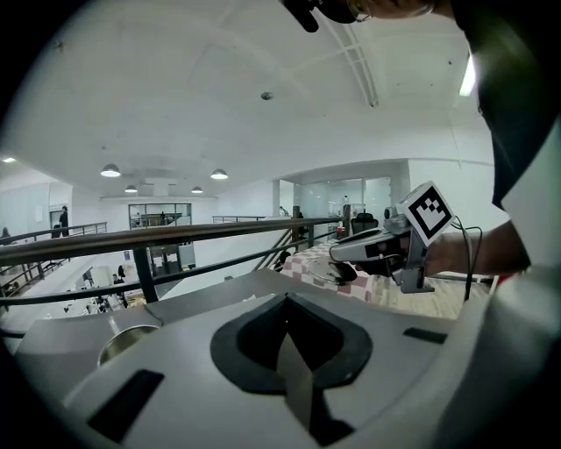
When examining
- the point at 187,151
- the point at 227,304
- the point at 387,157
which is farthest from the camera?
the point at 187,151

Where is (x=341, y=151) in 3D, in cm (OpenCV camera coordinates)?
(129.7, -167.2, 256.3)

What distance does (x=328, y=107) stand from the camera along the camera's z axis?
2.442 meters

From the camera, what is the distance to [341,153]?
2569 mm

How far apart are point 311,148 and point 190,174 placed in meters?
5.133

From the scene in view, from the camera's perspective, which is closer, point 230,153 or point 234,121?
point 234,121

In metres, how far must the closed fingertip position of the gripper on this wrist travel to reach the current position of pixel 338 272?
0.130

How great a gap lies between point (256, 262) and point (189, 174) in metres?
5.138

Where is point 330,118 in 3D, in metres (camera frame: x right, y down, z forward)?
(1.167, -2.622, 2.588)

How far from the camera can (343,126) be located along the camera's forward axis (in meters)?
2.440

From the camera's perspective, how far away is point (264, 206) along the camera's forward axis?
4.430m

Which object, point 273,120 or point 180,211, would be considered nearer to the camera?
point 273,120

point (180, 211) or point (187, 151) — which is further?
point (180, 211)

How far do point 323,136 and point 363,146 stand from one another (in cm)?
99.6

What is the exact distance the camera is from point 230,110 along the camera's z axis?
96.60 inches

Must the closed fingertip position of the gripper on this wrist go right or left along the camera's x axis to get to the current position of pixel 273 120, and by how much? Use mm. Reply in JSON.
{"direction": "left", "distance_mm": 240}

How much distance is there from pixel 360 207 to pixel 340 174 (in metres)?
1.334

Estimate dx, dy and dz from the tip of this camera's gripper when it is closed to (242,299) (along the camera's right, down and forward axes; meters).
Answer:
(-0.165, 0.230, 0.355)

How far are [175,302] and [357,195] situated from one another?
198.42 inches

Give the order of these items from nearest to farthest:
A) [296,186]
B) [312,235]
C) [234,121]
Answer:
1. [312,235]
2. [234,121]
3. [296,186]

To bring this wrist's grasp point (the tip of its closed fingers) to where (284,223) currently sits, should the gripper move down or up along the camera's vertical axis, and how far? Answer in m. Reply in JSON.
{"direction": "up", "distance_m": 0.081}

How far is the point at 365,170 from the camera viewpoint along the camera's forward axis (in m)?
3.680

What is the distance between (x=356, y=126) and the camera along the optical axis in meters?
2.267

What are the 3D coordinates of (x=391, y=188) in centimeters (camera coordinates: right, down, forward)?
(339.5, -120.8, 337.8)

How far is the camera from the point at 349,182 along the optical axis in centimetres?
431.5

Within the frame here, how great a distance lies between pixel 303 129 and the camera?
301.1 cm

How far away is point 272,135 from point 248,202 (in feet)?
8.128
